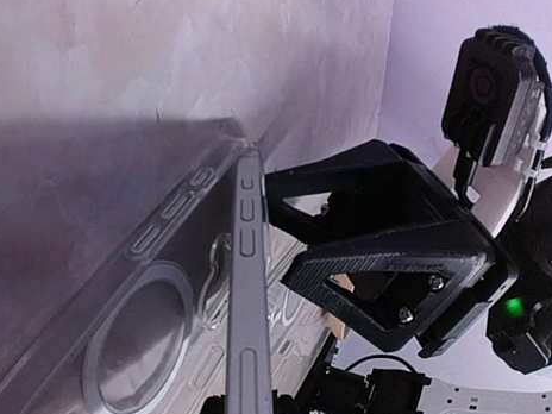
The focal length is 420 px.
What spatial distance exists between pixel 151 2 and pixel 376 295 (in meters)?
0.144

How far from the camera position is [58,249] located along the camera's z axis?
0.083 metres

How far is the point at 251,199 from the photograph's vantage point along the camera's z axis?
12.2cm

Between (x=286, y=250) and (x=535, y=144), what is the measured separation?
0.154m

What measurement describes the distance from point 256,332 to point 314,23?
0.181 metres

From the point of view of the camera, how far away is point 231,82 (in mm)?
142

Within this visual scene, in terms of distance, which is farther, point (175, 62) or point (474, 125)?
point (474, 125)

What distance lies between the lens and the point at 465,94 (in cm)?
16.4

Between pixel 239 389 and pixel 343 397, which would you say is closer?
pixel 239 389

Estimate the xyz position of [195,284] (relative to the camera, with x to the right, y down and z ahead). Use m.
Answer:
(-0.028, 0.027, 0.144)

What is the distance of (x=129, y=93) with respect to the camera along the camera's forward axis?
9.4 cm

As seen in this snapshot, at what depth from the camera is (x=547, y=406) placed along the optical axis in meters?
0.390

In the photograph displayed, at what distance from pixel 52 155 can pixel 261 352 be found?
0.058m

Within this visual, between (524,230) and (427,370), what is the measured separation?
561 mm

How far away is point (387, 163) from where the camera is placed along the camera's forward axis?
200mm

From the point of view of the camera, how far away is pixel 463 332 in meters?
0.183

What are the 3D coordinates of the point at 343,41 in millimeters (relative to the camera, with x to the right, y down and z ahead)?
(48, -115, 277)

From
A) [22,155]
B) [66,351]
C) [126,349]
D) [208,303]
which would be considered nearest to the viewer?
[22,155]

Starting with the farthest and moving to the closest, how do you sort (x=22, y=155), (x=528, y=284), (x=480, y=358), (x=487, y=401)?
1. (x=480, y=358)
2. (x=487, y=401)
3. (x=528, y=284)
4. (x=22, y=155)

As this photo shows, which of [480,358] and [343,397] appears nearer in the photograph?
[343,397]

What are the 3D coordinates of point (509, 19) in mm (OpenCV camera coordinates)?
(343, -267, 504)

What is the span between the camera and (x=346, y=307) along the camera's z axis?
6.29 inches

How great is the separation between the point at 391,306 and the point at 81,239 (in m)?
0.132
